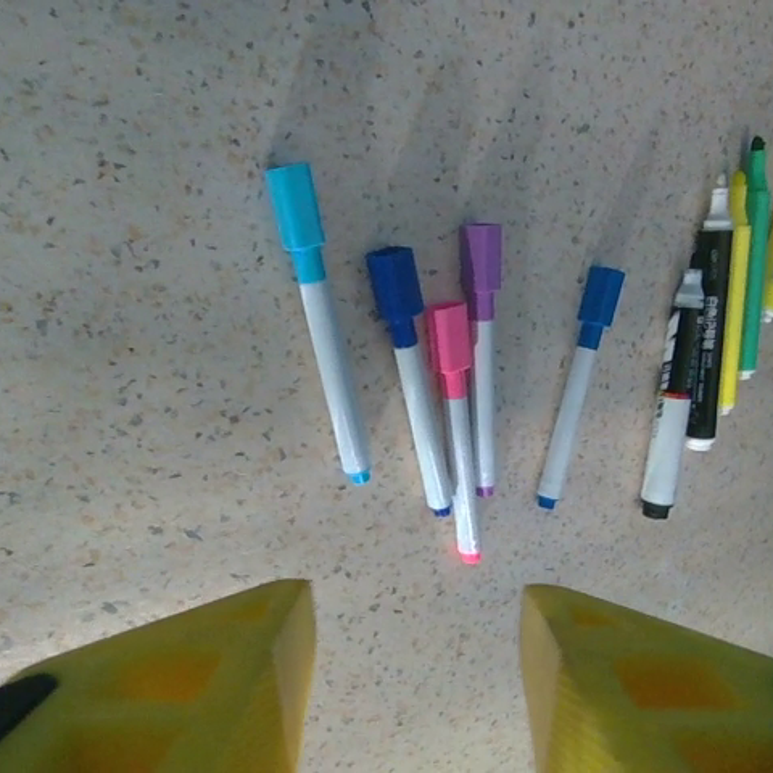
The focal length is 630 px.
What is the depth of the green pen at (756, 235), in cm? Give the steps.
True size ≈ 12.0 cm
Opposite edges: (751, 374), (761, 138)
Size in the image = sqrt((761 - 751)^2 + (374 - 138)^2) = 236 px
Distance from the camera = focal length * true size / size in the image = 630 * 12.0 / 236 = 32.0 cm
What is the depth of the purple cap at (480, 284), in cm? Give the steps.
True size ≈ 3.4 cm
Opposite edges: (480, 224), (480, 319)
Size in the image = 319 - 224 = 95 px
Distance from the camera = focal length * true size / size in the image = 630 * 3.4 / 95 = 22.5 cm
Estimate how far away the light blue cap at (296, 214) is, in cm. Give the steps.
True size ≈ 3.4 cm
Opposite edges: (286, 167), (311, 282)
Size in the image = sqrt((311 - 286)^2 + (282 - 167)^2) = 118 px
Distance from the camera = focal length * true size / size in the image = 630 * 3.4 / 118 = 18.2 cm
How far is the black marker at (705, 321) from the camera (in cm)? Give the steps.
True size ≈ 13.6 cm
Opposite edges: (696, 450), (717, 180)
Size in the image = sqrt((717 - 696)^2 + (450 - 180)^2) = 271 px
Distance from the camera = focal length * true size / size in the image = 630 * 13.6 / 271 = 31.6 cm
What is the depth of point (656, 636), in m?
0.071
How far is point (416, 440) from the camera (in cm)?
23.2
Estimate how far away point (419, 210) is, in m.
0.218
